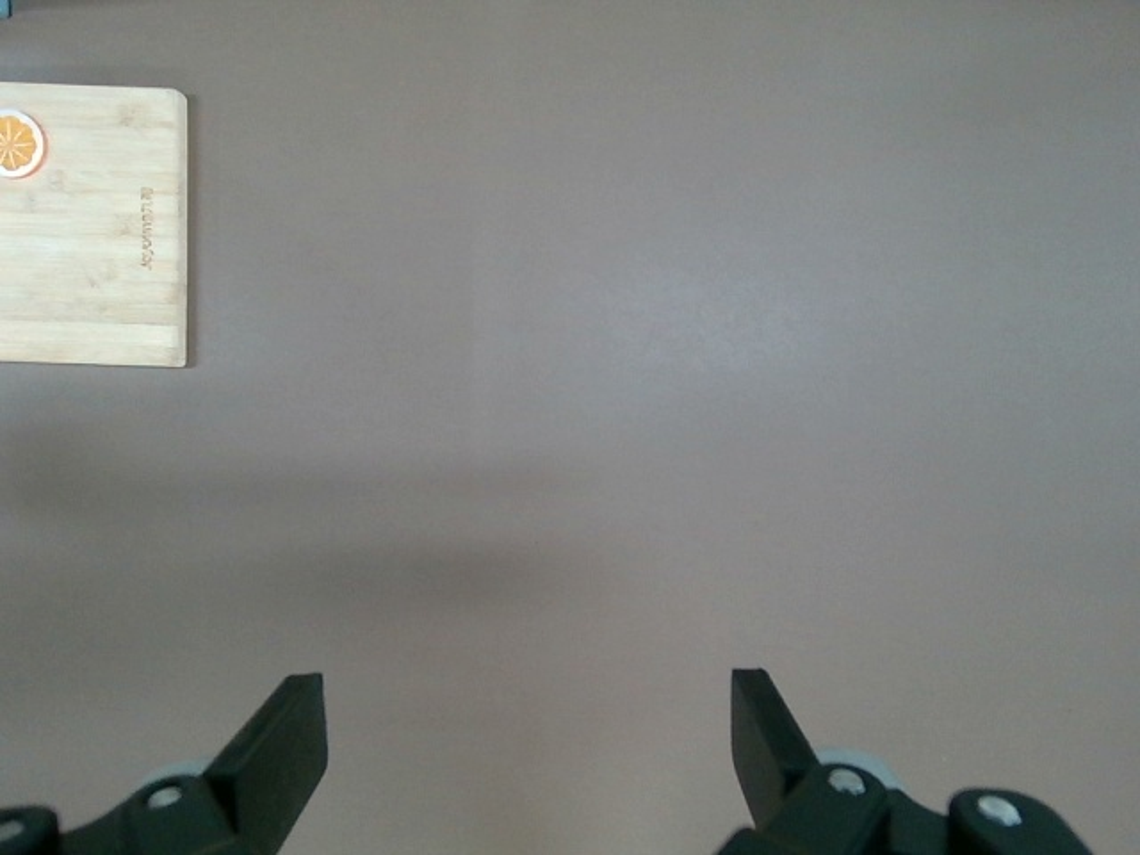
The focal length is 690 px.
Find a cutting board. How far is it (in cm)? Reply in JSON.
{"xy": [93, 155], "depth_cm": 59.0}
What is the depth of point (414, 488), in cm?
61.9
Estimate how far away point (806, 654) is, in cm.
62.4
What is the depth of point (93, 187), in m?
0.592
